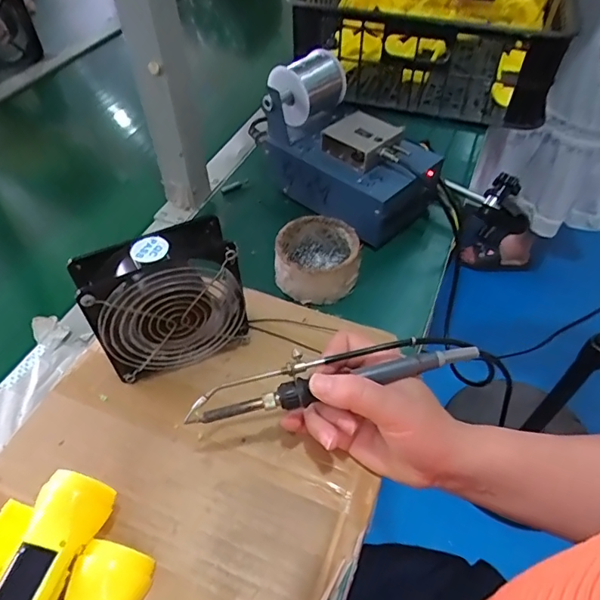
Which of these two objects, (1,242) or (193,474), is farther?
(1,242)

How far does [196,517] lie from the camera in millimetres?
350

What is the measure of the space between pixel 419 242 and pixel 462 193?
7.8 centimetres

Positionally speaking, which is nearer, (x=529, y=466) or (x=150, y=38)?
(x=529, y=466)

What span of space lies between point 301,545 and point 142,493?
0.125m

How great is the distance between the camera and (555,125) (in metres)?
1.147

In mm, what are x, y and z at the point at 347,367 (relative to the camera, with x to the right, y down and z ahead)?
(37, 51, 368)

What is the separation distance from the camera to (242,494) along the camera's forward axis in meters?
0.361

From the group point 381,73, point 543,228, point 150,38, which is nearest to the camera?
point 150,38

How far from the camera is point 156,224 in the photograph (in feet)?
1.969

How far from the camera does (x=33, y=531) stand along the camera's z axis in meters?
0.311

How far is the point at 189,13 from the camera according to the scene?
1.739 m

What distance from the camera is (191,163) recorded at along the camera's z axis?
22.29 inches

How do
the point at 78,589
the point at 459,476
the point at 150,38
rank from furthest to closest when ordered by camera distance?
1. the point at 150,38
2. the point at 459,476
3. the point at 78,589

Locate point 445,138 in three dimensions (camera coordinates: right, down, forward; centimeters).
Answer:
(22.7, -25.2, 75.4)

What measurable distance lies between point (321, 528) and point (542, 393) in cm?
105.8

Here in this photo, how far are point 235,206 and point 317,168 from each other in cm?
12.7

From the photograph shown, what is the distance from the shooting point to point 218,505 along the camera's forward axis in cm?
35.4

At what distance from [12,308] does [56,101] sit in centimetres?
44.0

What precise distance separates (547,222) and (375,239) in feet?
3.260

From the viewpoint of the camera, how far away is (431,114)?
2.492 ft

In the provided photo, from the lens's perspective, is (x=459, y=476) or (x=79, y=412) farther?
(x=79, y=412)

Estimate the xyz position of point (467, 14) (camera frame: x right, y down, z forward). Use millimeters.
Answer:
(376, -642, 1086)
